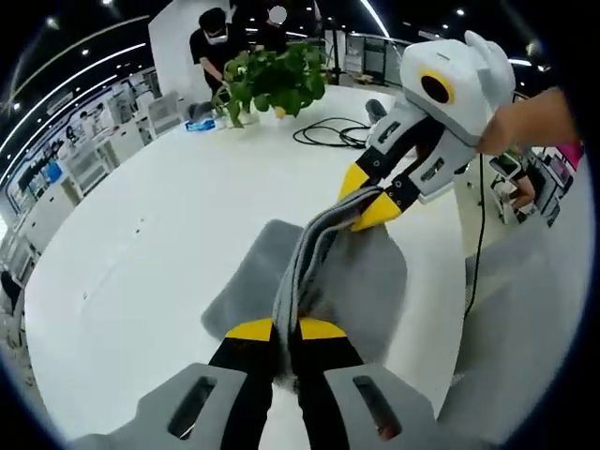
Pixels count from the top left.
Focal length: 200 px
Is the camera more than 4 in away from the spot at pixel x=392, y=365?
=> Yes.
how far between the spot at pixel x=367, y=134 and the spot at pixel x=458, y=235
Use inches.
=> 16.6 in.
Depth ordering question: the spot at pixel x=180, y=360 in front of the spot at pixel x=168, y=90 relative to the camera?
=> Yes.
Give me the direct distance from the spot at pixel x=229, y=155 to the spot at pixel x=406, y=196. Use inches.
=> 18.7 in.
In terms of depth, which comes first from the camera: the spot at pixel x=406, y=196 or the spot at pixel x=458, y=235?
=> The spot at pixel x=406, y=196.
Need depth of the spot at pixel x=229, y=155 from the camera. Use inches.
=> 19.5 in.
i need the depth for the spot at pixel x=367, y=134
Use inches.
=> 21.7 in.
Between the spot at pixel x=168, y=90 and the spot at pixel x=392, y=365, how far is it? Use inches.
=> 158.0 in.
